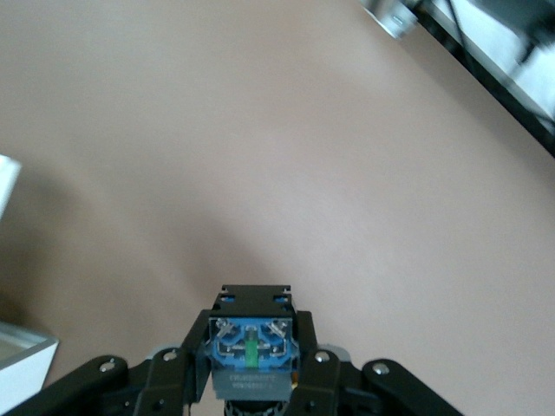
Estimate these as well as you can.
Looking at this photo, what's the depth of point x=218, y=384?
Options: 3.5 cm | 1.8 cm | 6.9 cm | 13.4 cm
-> 13.4 cm
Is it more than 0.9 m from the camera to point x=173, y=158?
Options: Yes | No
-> No
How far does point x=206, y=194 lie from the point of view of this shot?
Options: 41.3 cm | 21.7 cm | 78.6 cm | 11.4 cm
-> 41.3 cm
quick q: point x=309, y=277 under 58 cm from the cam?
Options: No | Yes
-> Yes
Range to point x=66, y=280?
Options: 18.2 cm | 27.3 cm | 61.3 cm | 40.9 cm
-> 40.9 cm
